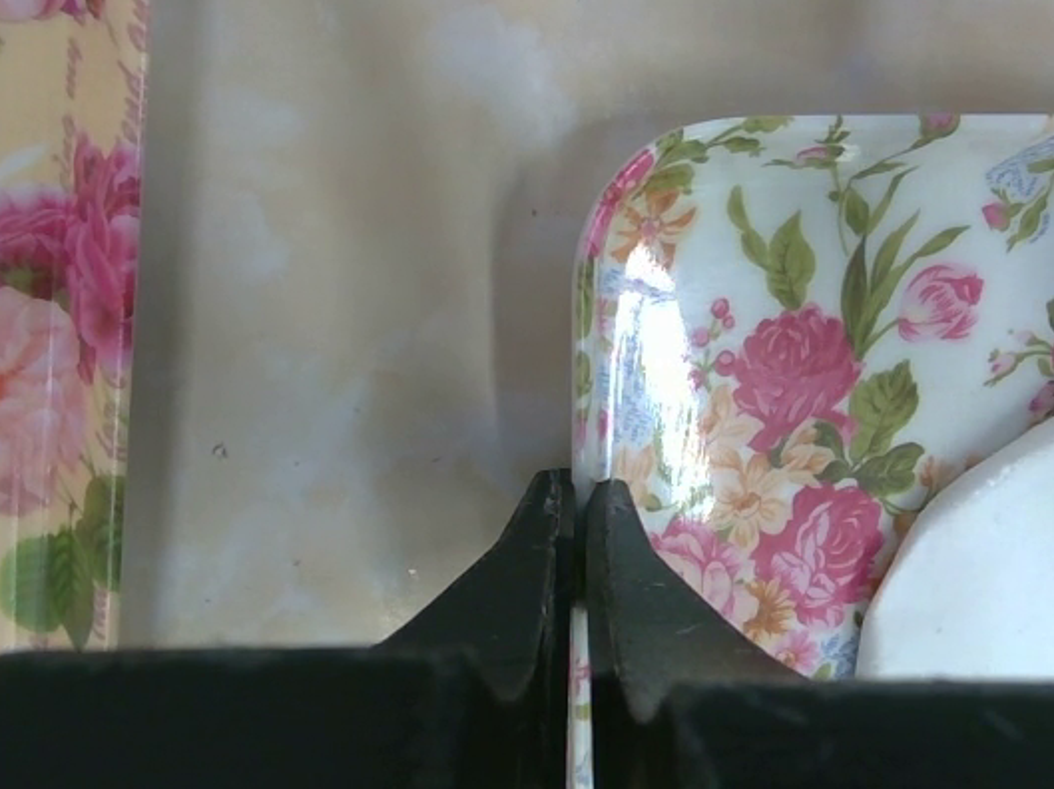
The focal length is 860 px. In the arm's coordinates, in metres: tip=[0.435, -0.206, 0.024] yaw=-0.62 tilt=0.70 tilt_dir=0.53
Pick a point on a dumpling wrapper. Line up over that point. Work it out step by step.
Dumpling wrapper: pixel (1047, 578)
Spot straight below the gripper: (570, 494)
Error right in the image ≈ 0.107 m
Error up in the image ≈ -0.029 m
Image right, in the arm's axes = (cos(yaw), sin(yaw)) = (cos(-0.62), sin(-0.62)) = (0.814, -0.581)
Image up, in the arm's axes = (-sin(yaw), cos(yaw)) = (0.581, 0.814)
Move = error right × image right + error up × image up = 0.107 × (0.814, -0.581) + (-0.029) × (0.581, 0.814) = (0.070, -0.086) m
Target = tip + move = (0.435, -0.206) + (0.070, -0.086) = (0.505, -0.292) m
Distance to move = √(0.070² + (-0.086)²) = 0.111 m
Lined up before the move (within 0.02 m)? 0.111 ≥ 0.02, so no
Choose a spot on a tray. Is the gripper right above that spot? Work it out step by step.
Tray: pixel (871, 285)
Spot straight below the gripper: (570, 494)
Error right in the image ≈ 0.057 m
Error up in the image ≈ 0.035 m
Image right, in the arm's axes = (cos(yaw), sin(yaw)) = (cos(-0.62), sin(-0.62)) = (0.814, -0.581)
Image up, in the arm's axes = (-sin(yaw), cos(yaw)) = (0.581, 0.814)
Move = error right × image right + error up × image up = 0.057 × (0.814, -0.581) + 0.035 × (0.581, 0.814) = (0.067, -0.005) m
Target = tip + move = (0.435, -0.206) + (0.067, -0.005) = (0.502, -0.211) m
Distance to move = √(0.067² + (-0.005)²) = 0.067 m
Lined up (within 0.02 m)? 0.067 ≥ 0.02, so no
